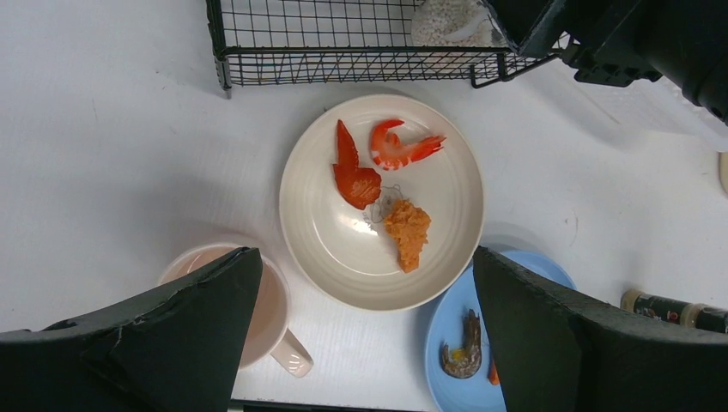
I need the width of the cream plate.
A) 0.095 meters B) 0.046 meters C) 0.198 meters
C) 0.198 meters

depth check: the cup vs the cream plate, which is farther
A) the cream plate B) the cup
A) the cream plate

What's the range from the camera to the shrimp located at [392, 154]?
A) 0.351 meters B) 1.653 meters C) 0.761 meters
A) 0.351 meters

